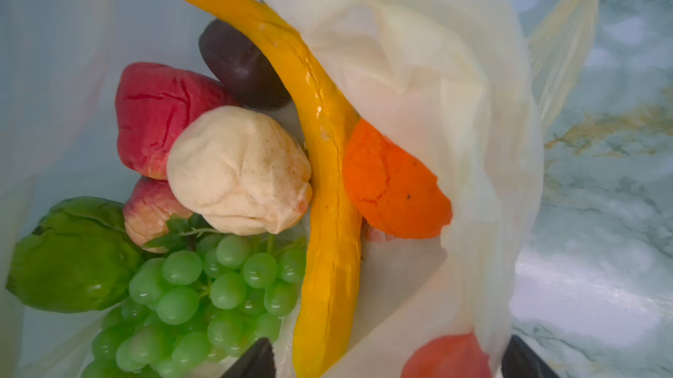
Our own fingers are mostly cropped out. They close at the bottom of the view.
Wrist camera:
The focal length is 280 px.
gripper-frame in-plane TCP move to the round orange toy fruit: 4 mm right and 36 mm up
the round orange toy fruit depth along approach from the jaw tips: 48 mm
